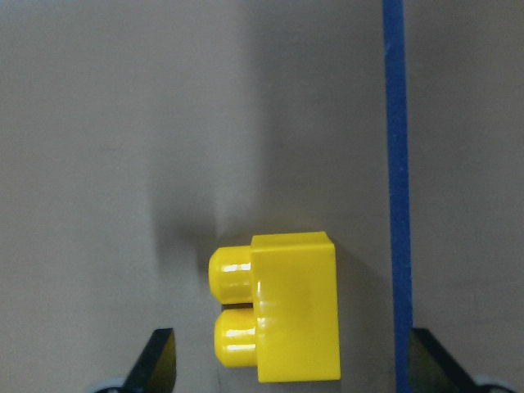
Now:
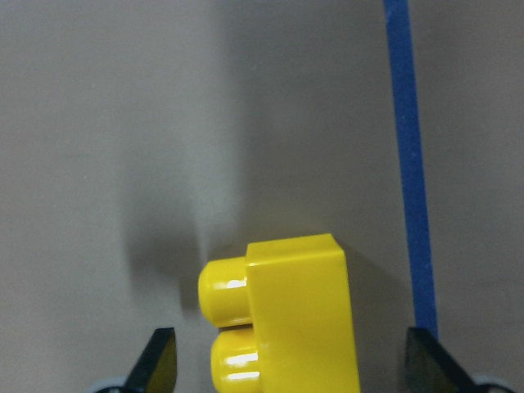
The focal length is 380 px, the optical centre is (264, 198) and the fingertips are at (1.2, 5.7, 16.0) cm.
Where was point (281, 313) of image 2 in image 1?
[277, 296]
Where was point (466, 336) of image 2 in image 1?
[438, 330]
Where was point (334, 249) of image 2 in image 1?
[327, 244]
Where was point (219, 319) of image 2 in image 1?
[224, 297]
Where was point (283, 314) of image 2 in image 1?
[279, 297]
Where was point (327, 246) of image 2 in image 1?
[321, 241]
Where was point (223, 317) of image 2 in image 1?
[227, 295]
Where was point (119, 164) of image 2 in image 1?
[148, 159]
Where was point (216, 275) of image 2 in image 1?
[224, 259]
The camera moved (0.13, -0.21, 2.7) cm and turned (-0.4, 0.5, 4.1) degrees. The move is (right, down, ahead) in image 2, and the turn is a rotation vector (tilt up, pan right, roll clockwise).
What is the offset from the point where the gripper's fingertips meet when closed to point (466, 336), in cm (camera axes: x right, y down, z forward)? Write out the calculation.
Match in image 1: (438, 330)
Lens distortion: small
Corrected for the turn = (438, 330) rotated by (0.4, -0.5, -4.1) degrees = (442, 314)
Shift in x = 442 - 466 = -24 px
Pixels from centre = 442 - 264 = 178 px
Depth = (focal length * move right - pixels from centre * move ahead) / shift = (380 * 0.13 - 178 * 2.7) / (-24) = (49.4 - 480.6) / (-24) = -431.2 / (-24) = 18.0 cm
Right of the camera = (x - centre x) * depth / focal length = (466 - 264) * 18.0 / 380 = 9.6 cm
Down from the camera = (y - centre y) * depth / focal length = (336 - 198) * 18.0 / 380 = 6.5 cm
Offset = (right, down, depth) - fingertips = (9.6, 6.5, 18.0) - (1.2, 5.7, 16.0) = (8.4, 0.8, 2.0) cm
Would closing now pinch that exact spot? no
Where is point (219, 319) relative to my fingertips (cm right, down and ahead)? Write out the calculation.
Match in image 1: (224, 297)
Lens distortion: small
Corrected for the turn = (224, 297) rotated by (0.4, -0.5, -4.1) degrees = (228, 297)
Shift in y = 297 - 319 = -22 px
Pixels from centre = 297 - 198 = 99 px
Depth = (focal length * move down - pixels from centre * move ahead) / shift = (380 * (-0.21) - 99 * 2.7) / (-22) = (-79.8 - 267.3) / (-22) = -347.1 / (-22) = 15.8 cm
Right of the camera = (x - centre x) * depth / focal length = (219 - 264) * 15.8 / 380 = -1.9 cm
Down from the camera = (y - centre y) * depth / focal length = (319 - 198) * 15.8 / 380 = 5.0 cm
Offset = (right, down, depth) - fingertips = (-1.9, 5.0, 15.8) - (1.2, 5.7, 16.0) = (-3.1, -0.7, -0.2) cm
Would closing now pinch that exact spot? maybe
